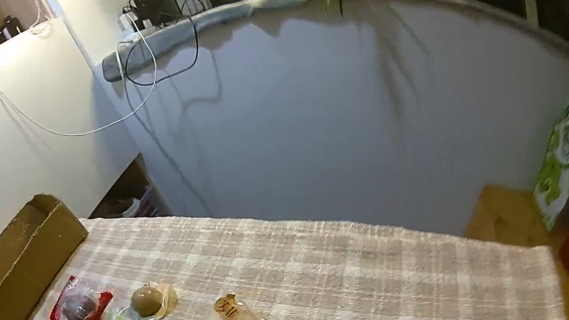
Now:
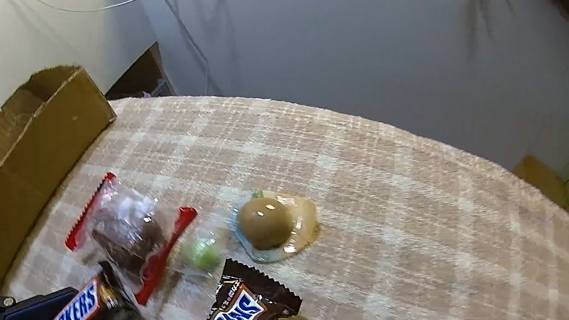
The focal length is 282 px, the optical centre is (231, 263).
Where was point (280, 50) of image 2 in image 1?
[236, 151]
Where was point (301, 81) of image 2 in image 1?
[259, 176]
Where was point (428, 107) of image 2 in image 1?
[373, 173]
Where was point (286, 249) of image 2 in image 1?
[157, 316]
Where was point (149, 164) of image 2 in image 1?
[101, 268]
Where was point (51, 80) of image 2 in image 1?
[47, 201]
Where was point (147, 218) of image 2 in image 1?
[85, 298]
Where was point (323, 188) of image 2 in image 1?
[185, 276]
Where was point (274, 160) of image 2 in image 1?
[163, 261]
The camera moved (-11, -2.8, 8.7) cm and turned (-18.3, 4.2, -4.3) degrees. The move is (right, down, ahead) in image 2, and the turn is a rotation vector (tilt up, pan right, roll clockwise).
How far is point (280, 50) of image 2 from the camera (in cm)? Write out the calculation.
In image 1: (236, 151)
Lens distortion: too large to triangulate
Depth ≈ 47.5 cm
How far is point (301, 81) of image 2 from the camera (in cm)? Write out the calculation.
In image 1: (259, 176)
Lens distortion: too large to triangulate
Depth ≈ 53.8 cm
